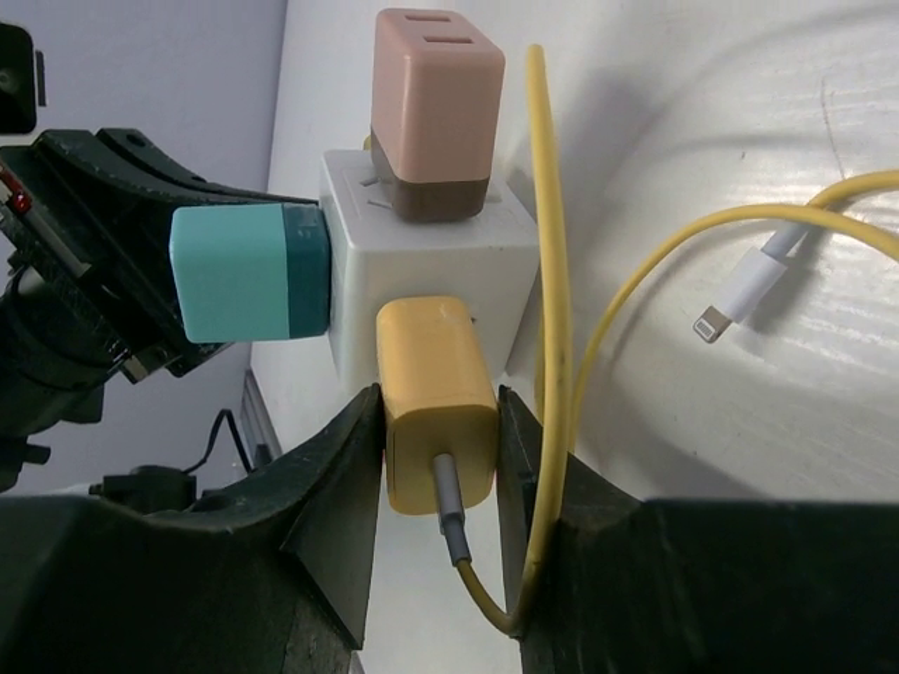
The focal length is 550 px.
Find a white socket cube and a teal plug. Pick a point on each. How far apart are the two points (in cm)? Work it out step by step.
White socket cube: pixel (429, 274), depth ≈ 16.0 cm
Teal plug: pixel (250, 274), depth ≈ 16.9 cm
Difference in the image plane ≈ 5.5 cm
Depth difference = 16.9 − 16.0 = 0.9 cm
Total distance = √(difference in the image plane² + depth difference²) = √(5.5² + 0.9²) = 5.6 cm
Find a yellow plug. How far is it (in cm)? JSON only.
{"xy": [438, 416], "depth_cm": 12.6}
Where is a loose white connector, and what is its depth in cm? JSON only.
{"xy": [717, 320], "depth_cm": 12.4}
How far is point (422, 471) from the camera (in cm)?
13.3
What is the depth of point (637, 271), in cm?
14.1
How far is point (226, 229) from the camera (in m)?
0.168
